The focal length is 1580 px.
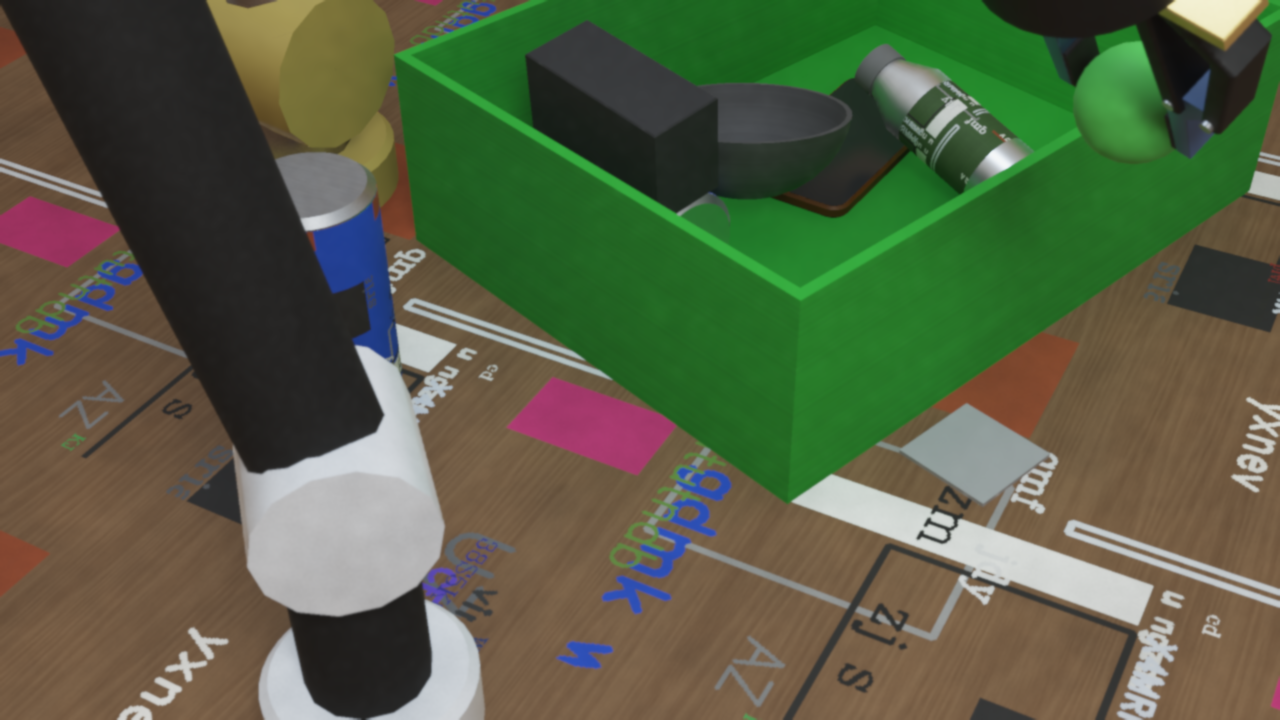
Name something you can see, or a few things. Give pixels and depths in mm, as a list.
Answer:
- box (625, 114): 782 mm
- tile (974, 454): 768 mm

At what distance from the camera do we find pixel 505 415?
79.8 centimetres

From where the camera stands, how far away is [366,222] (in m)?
0.738

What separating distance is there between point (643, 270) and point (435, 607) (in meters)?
0.196

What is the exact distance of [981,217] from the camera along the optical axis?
0.743 m

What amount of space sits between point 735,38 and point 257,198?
60.4 centimetres

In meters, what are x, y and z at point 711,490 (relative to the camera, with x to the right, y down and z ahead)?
(0.034, 0.062, 0.753)

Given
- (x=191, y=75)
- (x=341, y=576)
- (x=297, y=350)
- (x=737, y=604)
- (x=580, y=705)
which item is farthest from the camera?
(x=737, y=604)

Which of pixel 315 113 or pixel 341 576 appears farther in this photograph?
pixel 315 113

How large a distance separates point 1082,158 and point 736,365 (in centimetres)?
21.1

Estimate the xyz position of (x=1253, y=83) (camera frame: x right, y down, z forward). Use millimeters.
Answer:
(189, -85, 485)

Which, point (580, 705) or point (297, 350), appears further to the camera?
point (580, 705)

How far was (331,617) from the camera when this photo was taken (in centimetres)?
57.1

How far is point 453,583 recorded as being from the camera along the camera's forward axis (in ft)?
2.325

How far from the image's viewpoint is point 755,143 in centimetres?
82.3

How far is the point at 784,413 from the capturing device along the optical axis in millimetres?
715

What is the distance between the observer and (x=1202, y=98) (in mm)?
503

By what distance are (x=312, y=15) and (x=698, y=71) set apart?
26.8 cm
